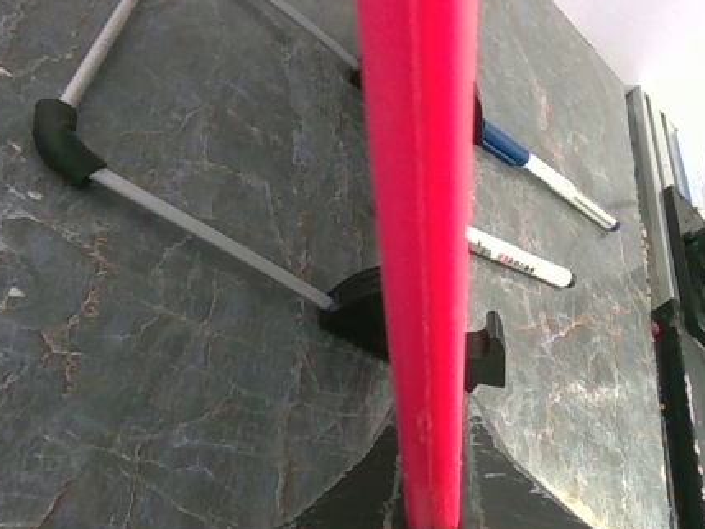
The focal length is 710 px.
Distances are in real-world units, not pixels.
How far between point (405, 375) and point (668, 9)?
799mm

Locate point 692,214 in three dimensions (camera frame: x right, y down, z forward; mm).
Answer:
(308, -46, 614)

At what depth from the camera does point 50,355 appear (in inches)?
7.03

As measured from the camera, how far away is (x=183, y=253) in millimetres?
223

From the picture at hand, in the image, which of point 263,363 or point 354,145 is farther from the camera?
point 354,145

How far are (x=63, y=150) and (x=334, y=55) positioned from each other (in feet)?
0.569

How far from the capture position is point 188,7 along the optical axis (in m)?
0.292

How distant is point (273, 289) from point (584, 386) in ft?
0.597

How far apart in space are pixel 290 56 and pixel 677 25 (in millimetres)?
586

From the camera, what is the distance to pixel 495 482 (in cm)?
9.0

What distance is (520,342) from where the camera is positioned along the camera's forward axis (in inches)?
12.70

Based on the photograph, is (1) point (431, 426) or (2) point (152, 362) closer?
(1) point (431, 426)

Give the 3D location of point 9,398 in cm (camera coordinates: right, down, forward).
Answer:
(-7.5, 3.0, 16.7)

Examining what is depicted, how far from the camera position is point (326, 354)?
238mm

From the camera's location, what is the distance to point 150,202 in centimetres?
22.2

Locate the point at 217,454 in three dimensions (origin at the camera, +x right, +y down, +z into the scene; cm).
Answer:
(-3.5, 5.1, 19.2)

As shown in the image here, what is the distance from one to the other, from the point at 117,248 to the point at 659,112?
29.17 inches

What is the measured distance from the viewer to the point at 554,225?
0.420 meters

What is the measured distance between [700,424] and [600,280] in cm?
10.8

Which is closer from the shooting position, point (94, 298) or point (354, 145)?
point (94, 298)

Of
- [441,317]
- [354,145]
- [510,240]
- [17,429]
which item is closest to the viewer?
[441,317]

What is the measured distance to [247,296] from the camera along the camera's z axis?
0.754ft

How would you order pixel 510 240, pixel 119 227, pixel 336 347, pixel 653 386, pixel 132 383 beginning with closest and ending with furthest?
pixel 132 383, pixel 119 227, pixel 336 347, pixel 510 240, pixel 653 386
